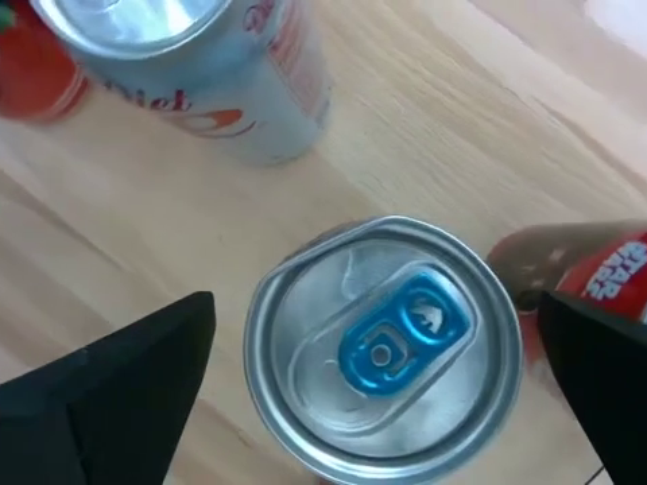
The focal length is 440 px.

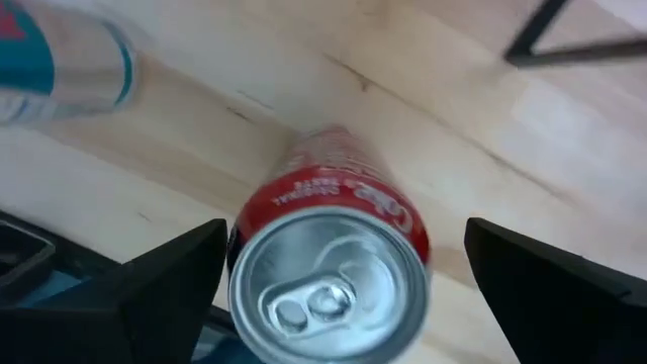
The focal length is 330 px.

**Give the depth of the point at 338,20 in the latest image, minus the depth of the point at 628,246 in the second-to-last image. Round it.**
0.08 m

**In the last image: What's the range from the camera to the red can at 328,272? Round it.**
0.09 m

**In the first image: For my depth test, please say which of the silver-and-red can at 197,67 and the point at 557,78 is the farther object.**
the point at 557,78

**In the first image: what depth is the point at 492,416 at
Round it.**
0.11 m

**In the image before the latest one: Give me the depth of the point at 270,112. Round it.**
0.14 m

